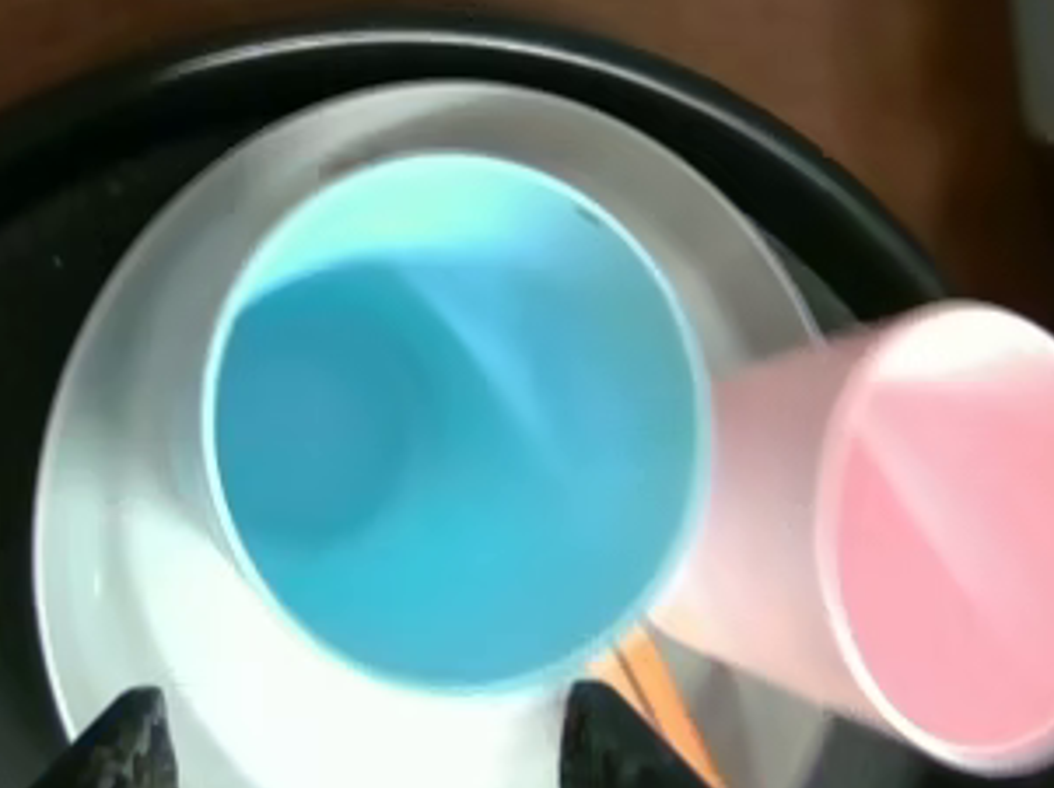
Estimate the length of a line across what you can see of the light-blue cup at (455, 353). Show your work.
True size ≈ 9.8 cm
Opposite edges: (455, 155), (455, 688)
Size in pixels = 688 - 155 = 533 px
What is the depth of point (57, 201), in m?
0.230
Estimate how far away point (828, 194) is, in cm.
27.8
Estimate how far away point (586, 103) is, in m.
0.263
